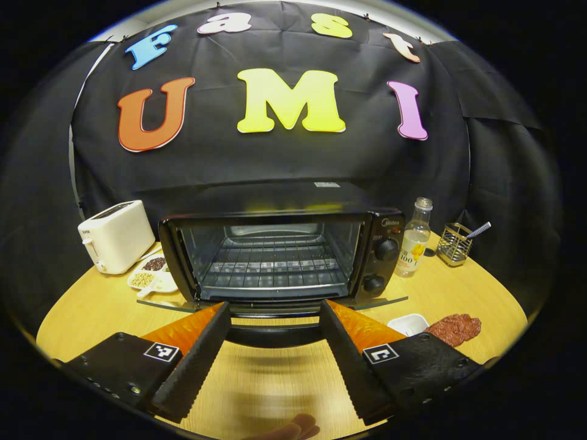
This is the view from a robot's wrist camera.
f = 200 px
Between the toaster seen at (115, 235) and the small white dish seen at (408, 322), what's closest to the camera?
small white dish
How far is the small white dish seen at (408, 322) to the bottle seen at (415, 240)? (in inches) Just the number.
6.9
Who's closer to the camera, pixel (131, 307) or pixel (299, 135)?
pixel (131, 307)
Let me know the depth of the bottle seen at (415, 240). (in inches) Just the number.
12.5
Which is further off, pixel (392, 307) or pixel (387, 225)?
pixel (392, 307)
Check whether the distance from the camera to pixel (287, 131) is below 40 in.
yes
